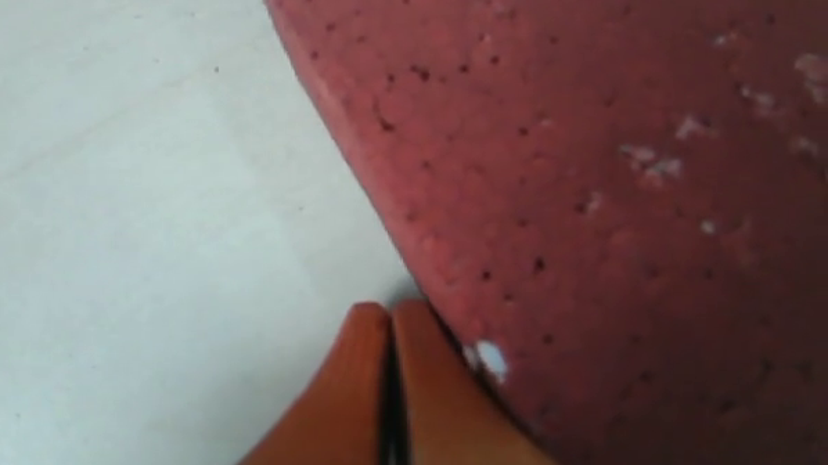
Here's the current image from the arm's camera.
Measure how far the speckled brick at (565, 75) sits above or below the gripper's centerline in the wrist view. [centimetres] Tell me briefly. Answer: A correction of 5.1 cm up.
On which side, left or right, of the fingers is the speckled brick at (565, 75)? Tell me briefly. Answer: Going by the photo, right.
